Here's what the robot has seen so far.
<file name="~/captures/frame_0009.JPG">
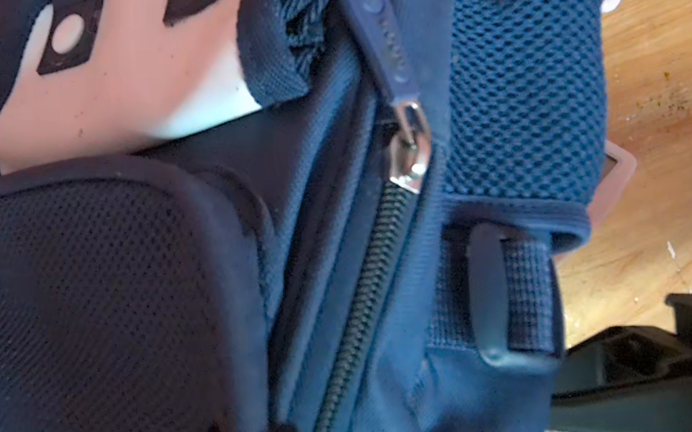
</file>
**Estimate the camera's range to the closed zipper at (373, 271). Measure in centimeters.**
10.2 centimetres.

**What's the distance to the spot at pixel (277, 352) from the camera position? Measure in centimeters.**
9.4 centimetres.

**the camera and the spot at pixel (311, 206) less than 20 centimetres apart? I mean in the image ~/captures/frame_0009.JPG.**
Yes.

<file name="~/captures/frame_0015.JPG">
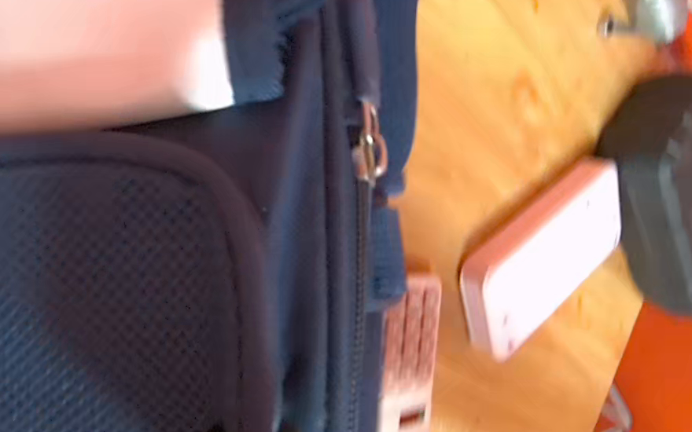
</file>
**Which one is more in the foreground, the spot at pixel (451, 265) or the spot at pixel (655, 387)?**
The spot at pixel (451, 265).

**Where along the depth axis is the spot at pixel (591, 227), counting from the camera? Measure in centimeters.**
54.8 centimetres.

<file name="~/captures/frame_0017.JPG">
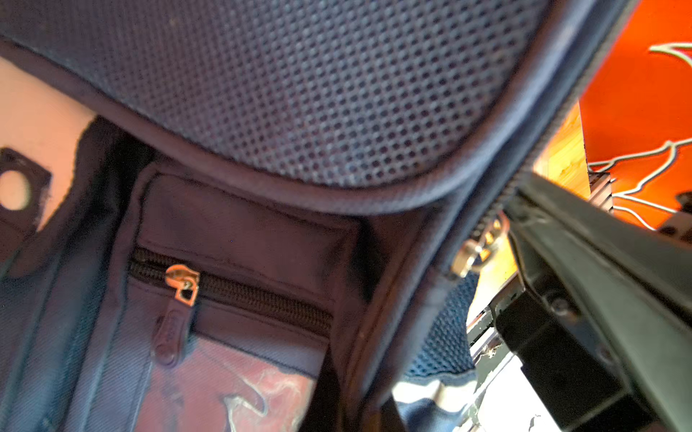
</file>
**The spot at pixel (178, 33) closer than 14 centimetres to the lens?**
Yes.

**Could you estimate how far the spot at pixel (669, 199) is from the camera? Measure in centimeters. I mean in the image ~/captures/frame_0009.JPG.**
45.5 centimetres.

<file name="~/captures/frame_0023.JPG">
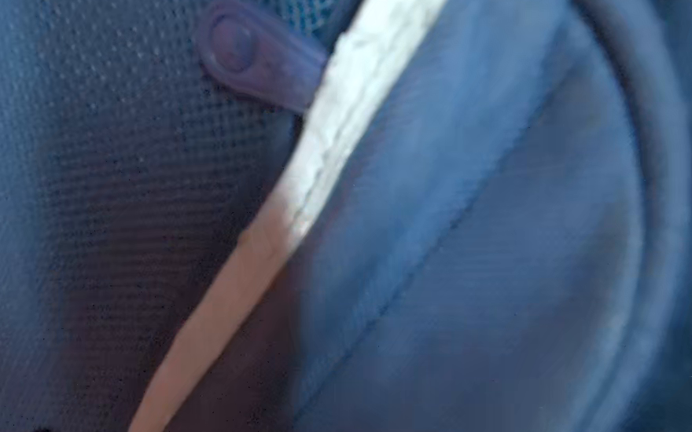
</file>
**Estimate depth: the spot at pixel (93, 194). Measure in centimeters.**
9.2 centimetres.

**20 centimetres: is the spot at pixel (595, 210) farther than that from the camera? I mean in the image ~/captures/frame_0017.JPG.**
No.

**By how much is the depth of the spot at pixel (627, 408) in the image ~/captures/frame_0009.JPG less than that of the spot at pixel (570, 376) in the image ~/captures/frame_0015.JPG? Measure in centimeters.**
46.2 centimetres.

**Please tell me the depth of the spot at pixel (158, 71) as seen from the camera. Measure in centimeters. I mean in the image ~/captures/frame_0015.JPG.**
10.1 centimetres.

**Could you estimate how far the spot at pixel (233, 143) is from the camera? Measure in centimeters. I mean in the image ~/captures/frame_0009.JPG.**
10.7 centimetres.

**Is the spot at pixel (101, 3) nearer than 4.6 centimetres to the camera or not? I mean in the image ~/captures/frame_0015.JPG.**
No.

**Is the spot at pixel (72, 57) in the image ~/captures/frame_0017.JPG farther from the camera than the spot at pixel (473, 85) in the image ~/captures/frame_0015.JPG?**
No.

